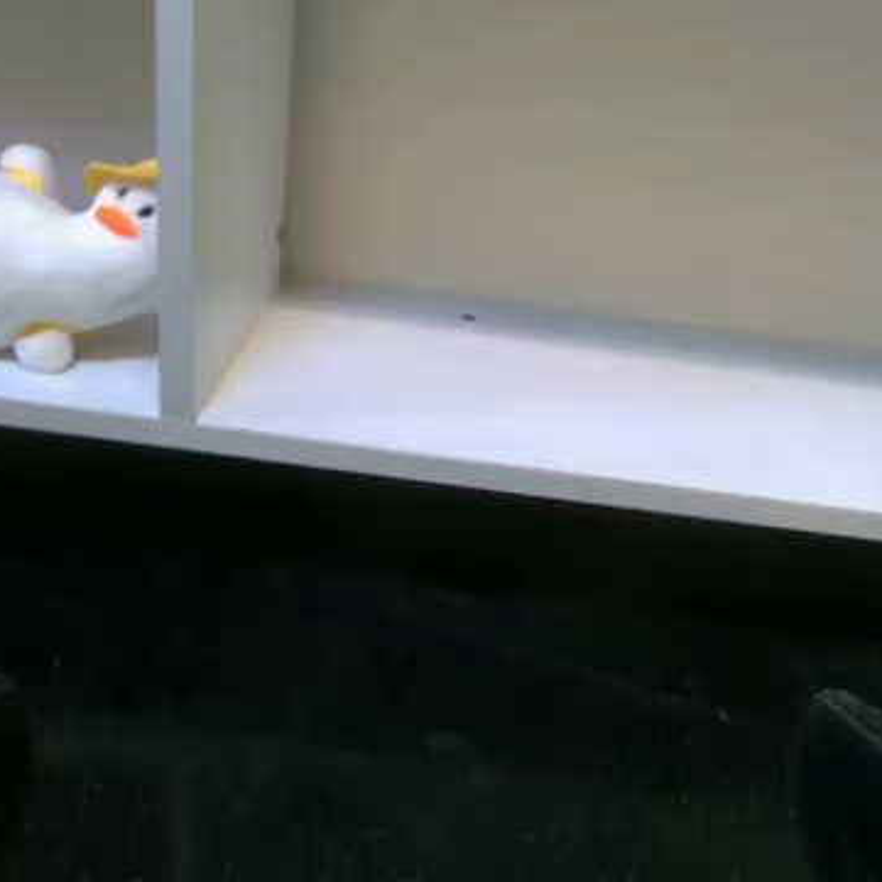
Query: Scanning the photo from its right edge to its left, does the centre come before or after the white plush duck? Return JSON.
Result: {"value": "before"}
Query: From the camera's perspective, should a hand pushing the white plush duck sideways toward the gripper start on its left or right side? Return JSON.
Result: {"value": "left"}
